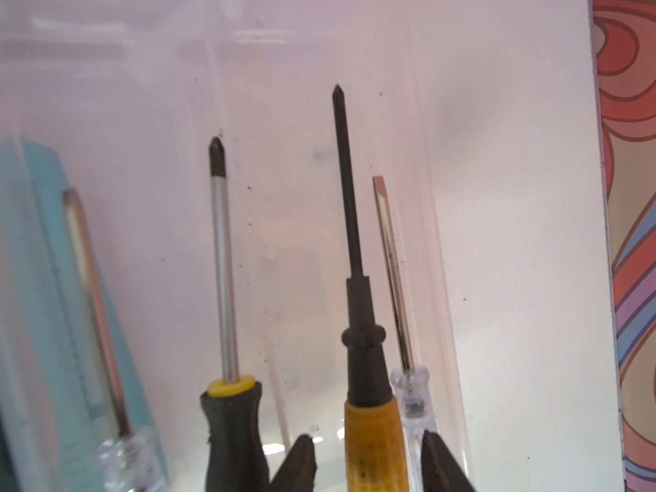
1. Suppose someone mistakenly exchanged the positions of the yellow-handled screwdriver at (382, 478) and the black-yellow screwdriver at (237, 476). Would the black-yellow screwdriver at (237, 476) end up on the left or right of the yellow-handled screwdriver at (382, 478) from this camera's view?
right
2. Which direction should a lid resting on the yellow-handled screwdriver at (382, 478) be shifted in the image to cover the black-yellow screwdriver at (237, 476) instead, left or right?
left
